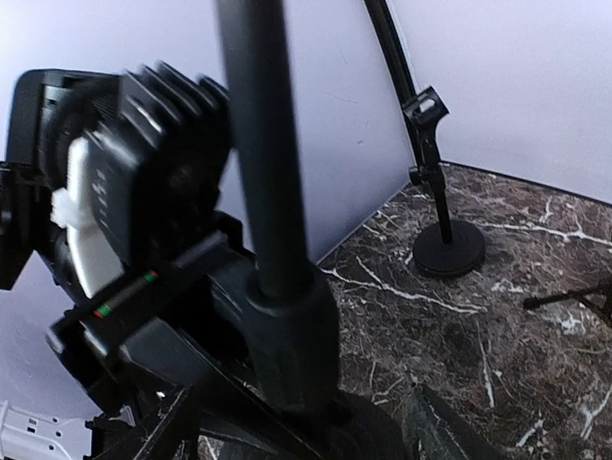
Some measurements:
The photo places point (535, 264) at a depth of 0.406 m.
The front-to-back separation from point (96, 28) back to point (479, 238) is 0.130 m.
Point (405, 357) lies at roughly 0.393 m from the camera.
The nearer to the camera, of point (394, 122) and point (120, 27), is point (120, 27).
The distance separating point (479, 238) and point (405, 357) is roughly 0.210 m.
